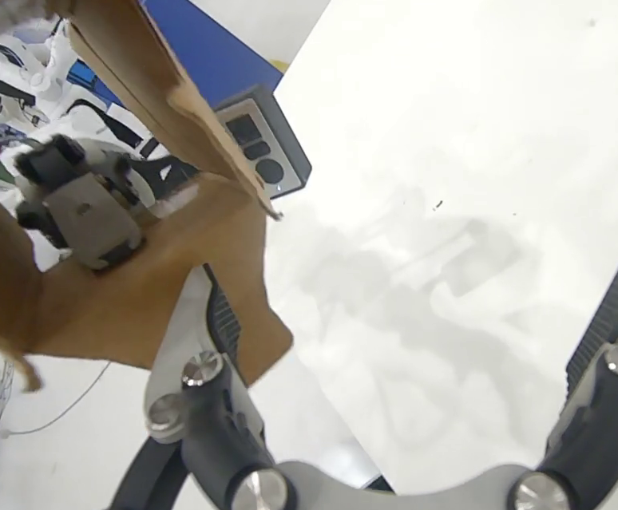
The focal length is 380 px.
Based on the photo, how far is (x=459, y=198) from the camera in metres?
0.324

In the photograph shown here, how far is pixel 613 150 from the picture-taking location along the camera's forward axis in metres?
0.235

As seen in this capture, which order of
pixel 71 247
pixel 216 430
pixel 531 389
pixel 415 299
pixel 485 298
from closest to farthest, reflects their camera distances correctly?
pixel 216 430, pixel 71 247, pixel 531 389, pixel 485 298, pixel 415 299

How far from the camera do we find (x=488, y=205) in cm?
29.9

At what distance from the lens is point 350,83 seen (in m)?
0.528

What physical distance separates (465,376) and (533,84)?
258 millimetres

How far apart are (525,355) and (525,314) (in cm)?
2.8

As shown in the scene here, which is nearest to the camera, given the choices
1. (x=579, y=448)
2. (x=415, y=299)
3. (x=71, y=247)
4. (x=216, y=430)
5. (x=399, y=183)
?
(x=579, y=448)

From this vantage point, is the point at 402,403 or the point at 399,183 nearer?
the point at 402,403

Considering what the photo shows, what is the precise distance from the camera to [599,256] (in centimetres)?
22.2

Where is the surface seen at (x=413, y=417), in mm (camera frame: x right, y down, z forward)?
(81, 125, 289)

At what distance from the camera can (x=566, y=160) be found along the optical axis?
259mm

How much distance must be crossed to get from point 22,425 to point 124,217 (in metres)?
4.423

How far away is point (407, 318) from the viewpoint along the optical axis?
0.324 metres

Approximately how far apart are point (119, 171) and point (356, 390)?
0.249 meters

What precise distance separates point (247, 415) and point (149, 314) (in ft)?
0.201

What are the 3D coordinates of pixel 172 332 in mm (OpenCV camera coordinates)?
(-33, 19, 106)

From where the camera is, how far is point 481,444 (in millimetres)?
244

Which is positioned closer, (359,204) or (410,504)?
(410,504)

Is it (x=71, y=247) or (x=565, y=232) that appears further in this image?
(x=565, y=232)

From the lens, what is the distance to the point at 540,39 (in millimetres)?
315

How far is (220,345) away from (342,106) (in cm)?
48.3

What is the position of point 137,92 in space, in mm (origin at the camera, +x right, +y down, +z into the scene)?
(-56, -55, 140)
